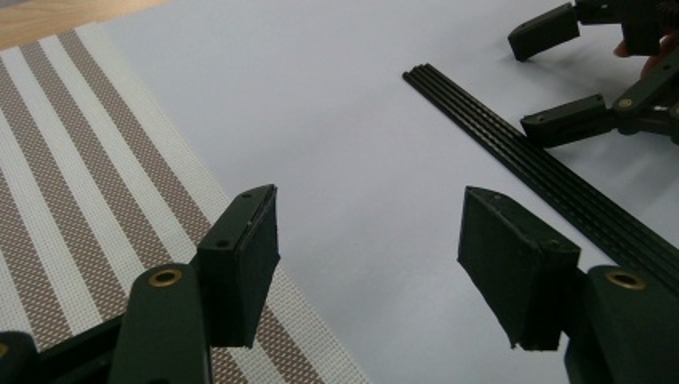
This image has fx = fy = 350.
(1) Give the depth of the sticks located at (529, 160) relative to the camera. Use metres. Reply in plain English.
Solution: Estimated at 0.200 m.
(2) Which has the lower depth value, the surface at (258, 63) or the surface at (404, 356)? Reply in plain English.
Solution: The surface at (404, 356) is closer.
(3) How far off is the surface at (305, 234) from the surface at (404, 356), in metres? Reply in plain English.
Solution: About 0.070 m, straight-line.
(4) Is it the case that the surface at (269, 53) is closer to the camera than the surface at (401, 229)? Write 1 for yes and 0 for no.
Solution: 0
